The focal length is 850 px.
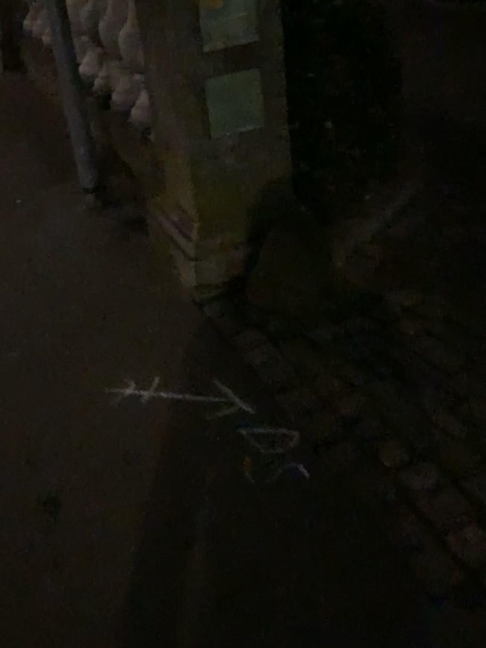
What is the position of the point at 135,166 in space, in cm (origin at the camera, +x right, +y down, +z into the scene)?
(-40, -59, 313)

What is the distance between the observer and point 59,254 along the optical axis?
285 cm

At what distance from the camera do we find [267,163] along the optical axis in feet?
8.22

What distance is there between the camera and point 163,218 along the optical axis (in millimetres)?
2928

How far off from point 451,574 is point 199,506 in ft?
1.70

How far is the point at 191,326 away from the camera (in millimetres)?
2394

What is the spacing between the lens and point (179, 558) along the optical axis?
67.5 inches

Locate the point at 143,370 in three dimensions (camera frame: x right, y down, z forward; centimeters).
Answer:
(-26, 12, 224)

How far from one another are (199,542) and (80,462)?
390mm

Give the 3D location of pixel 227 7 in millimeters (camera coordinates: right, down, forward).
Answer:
(-40, -855, 2235)

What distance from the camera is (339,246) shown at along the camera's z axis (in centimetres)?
295

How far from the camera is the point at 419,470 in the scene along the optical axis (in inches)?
74.3

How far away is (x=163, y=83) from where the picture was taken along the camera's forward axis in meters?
2.41

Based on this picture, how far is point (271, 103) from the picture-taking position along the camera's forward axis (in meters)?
2.42
